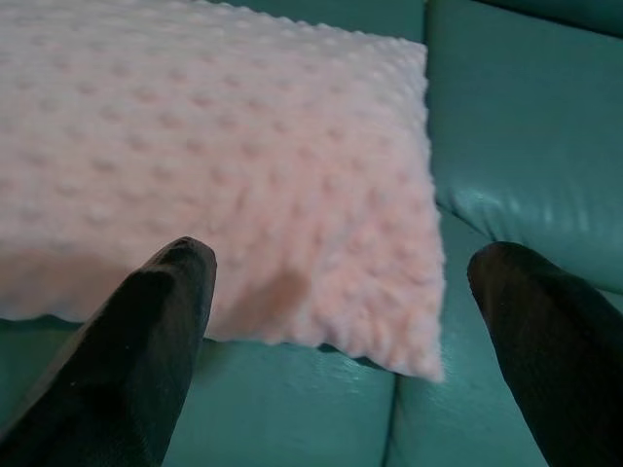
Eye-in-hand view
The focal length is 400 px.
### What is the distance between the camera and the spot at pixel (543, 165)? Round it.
37 cm.

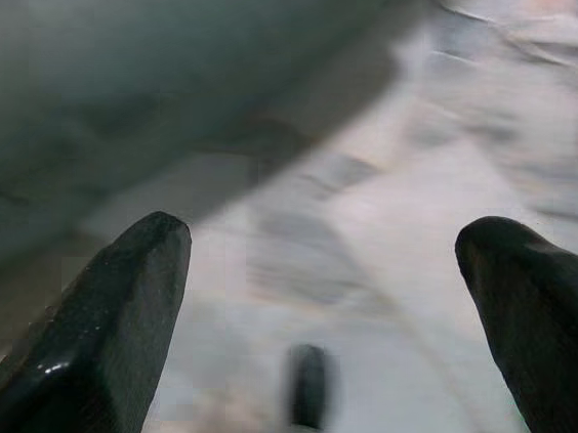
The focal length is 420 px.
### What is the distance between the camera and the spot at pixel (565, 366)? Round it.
6 cm.

